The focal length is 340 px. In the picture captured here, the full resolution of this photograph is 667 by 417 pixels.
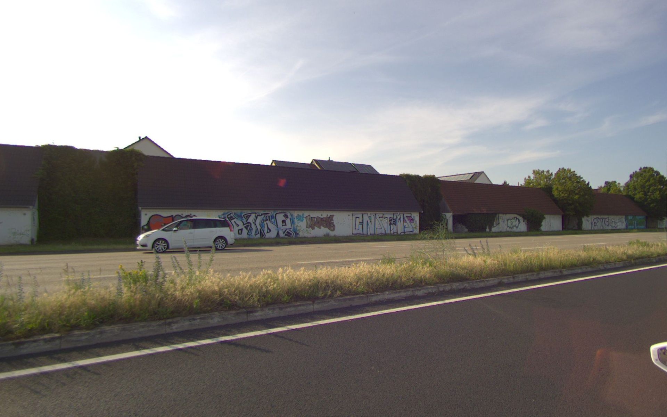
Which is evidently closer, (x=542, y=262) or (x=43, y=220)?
(x=542, y=262)

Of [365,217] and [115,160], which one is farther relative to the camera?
[365,217]

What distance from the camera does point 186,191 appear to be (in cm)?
2653

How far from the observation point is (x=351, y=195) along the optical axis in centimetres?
3447

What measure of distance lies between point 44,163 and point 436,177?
38.2 metres

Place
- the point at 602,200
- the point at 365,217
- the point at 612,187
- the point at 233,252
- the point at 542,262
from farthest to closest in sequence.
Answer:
the point at 612,187 > the point at 602,200 > the point at 365,217 > the point at 233,252 > the point at 542,262

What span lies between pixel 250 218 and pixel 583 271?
24.1m

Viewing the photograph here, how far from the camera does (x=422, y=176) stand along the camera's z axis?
4233 cm

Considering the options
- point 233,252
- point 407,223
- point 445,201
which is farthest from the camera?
point 445,201

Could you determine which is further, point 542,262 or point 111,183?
point 111,183

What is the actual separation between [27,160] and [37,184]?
1734 millimetres

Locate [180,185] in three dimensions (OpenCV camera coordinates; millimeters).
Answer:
(-12122, -1892, 26716)

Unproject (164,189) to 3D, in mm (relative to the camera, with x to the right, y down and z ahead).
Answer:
(-12991, -1542, 25952)

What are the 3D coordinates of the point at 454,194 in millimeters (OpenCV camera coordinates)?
(14919, -1940, 42890)

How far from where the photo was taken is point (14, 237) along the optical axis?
2113 centimetres

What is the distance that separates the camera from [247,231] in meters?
28.5

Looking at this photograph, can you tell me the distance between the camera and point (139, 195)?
2463 cm

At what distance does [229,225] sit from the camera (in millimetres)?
17941

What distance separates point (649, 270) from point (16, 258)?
20155 mm

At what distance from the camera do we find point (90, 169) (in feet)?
82.5

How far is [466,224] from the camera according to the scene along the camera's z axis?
42.2 meters

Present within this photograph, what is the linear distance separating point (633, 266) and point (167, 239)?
17.8 metres

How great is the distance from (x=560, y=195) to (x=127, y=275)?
2328 inches
